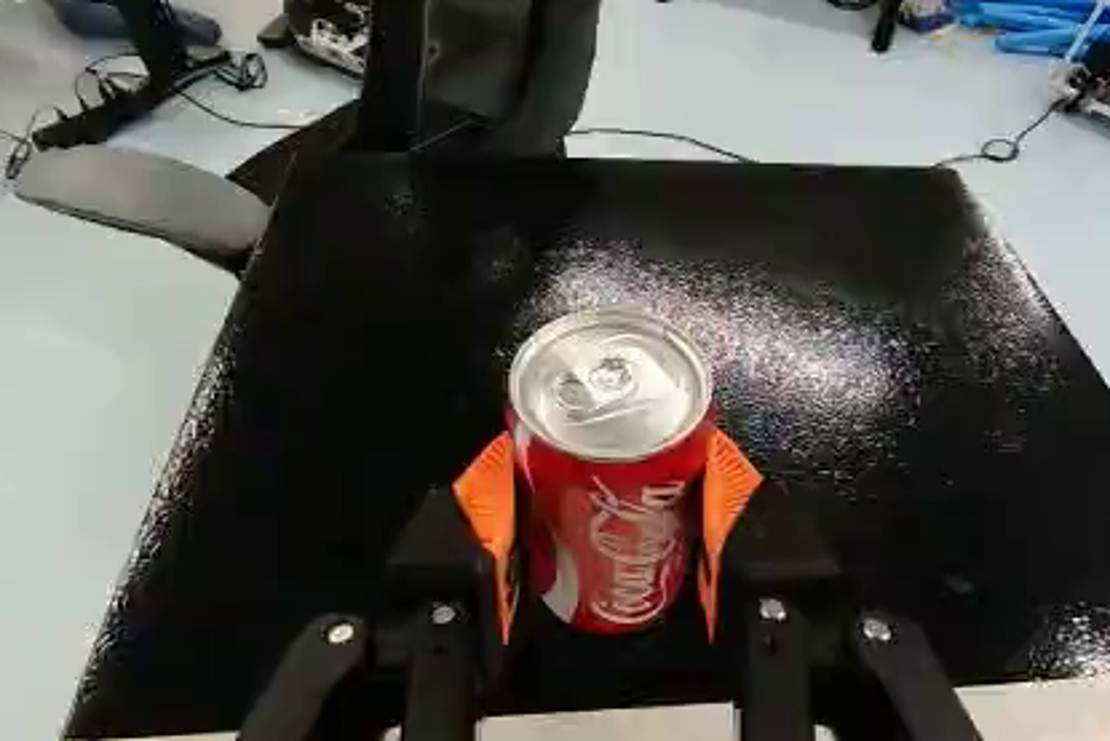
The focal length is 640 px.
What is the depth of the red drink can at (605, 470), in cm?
17.4
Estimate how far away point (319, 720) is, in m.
0.107
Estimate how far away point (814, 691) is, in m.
0.115
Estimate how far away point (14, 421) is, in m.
1.136
